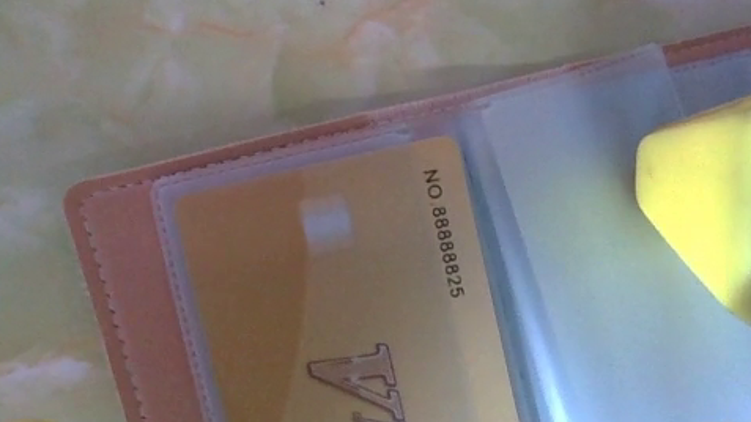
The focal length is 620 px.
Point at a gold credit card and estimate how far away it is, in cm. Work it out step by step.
Location: (348, 322)
Edges: (223, 411), (503, 349)
Span in pixels = sqrt((503 - 223)^2 + (411 - 349)^2) = 287 px
True span: about 5.5 cm
Depth = focal length * true span / span in pixels = 620 * 5.5 / 287 = 11.9 cm
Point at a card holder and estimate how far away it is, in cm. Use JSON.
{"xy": [581, 392], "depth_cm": 12.2}
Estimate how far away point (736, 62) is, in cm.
13.7
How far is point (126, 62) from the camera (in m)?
0.12
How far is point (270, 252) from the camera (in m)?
0.11
